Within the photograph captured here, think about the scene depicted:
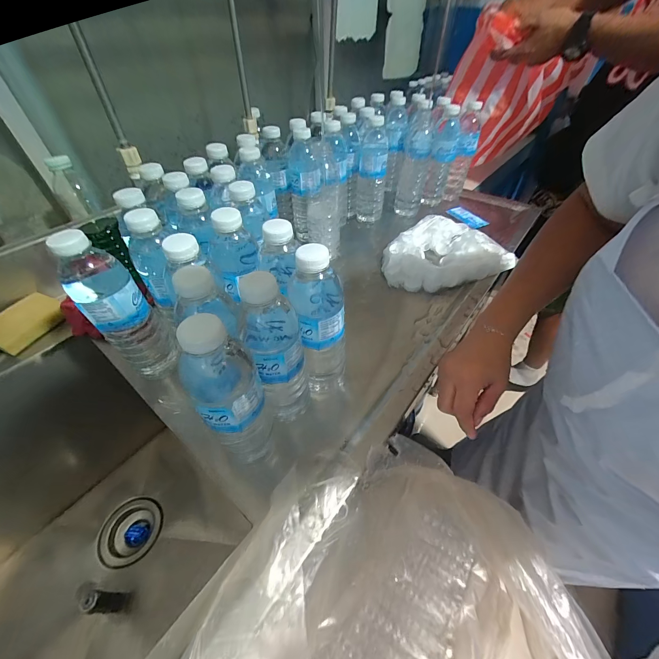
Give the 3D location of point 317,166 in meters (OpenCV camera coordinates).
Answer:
(-0.024, -0.313, 0.562)

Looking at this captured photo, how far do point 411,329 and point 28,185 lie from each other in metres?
0.741

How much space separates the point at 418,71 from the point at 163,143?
0.989 meters

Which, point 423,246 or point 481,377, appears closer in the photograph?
point 481,377

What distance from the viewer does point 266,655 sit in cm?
23.9

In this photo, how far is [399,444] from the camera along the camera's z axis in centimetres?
35.3

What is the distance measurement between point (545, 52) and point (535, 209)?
0.340 meters

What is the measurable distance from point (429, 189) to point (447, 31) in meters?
0.817

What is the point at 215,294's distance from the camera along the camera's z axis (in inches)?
10.77

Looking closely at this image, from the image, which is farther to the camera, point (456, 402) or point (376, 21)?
point (376, 21)

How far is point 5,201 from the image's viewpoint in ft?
1.762

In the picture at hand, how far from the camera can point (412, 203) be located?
0.700m

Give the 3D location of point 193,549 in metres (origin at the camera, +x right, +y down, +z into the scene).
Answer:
(-0.265, 0.429, 0.572)

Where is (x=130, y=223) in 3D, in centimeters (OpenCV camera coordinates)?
(-20.7, -11.0, 30.4)

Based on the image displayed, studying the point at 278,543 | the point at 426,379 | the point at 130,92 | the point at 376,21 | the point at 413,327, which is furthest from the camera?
the point at 376,21

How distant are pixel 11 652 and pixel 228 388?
72.4 cm

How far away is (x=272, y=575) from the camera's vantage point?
0.264 metres

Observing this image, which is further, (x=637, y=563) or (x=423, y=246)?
(x=423, y=246)

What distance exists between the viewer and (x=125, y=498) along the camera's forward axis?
2.100 feet

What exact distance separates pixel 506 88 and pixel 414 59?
0.610 metres

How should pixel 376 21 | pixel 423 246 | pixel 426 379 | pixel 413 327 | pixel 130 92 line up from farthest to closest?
pixel 376 21 > pixel 130 92 > pixel 423 246 > pixel 413 327 > pixel 426 379

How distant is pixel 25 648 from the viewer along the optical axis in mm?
504

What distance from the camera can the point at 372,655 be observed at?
1.646 feet
